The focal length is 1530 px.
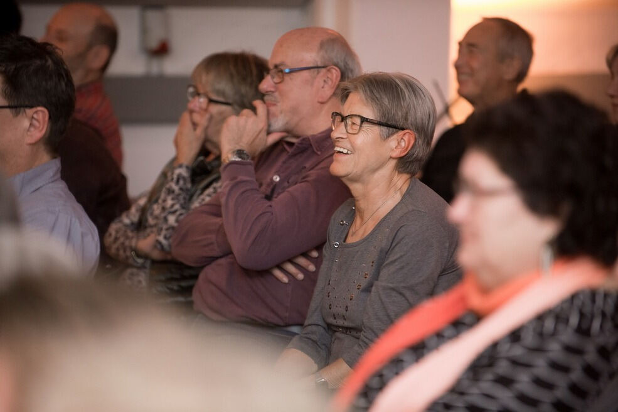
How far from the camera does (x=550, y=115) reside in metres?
2.48

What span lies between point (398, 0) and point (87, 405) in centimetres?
680

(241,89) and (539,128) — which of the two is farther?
(241,89)

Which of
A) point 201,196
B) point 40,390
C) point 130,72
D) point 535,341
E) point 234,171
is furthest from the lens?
point 130,72

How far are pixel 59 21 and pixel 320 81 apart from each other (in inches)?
111

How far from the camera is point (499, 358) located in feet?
8.05

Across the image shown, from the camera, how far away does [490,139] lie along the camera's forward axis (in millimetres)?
2551

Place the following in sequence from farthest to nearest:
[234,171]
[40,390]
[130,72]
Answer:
[130,72]
[234,171]
[40,390]

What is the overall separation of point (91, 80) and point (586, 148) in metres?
5.57

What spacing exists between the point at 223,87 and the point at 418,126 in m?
2.08

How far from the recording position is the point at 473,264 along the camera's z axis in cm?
254

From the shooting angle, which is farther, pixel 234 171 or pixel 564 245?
pixel 234 171

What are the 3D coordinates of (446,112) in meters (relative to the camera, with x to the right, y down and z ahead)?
(0.67, -0.45, 7.47)

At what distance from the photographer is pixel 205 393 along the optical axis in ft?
5.25

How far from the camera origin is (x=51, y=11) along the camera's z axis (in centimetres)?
1005

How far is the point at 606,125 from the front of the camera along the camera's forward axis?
2529mm

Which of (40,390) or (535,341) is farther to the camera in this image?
(535,341)

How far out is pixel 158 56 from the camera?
10242 millimetres

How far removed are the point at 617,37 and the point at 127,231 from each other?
4.63 meters

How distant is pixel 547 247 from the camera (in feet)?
8.11

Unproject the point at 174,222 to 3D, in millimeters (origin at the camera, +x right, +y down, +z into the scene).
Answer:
(-520, 64, 5937)

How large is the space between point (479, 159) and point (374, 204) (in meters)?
1.87

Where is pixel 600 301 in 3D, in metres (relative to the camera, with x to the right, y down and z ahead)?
(0.48, 0.16, 2.51)
